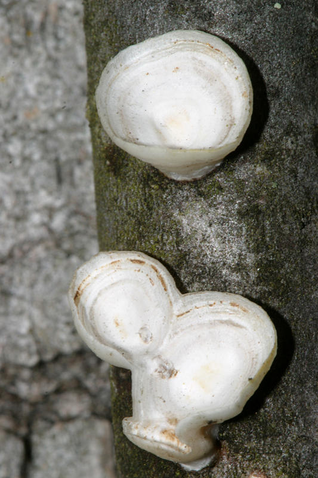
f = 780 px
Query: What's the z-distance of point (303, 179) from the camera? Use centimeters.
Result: 7.1
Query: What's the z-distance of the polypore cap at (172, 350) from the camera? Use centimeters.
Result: 6.7
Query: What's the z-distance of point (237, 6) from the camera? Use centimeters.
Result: 6.9
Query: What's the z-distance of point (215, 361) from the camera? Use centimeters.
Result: 6.7
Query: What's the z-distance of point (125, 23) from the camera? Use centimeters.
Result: 7.2
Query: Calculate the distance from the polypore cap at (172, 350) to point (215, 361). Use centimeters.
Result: 0.4
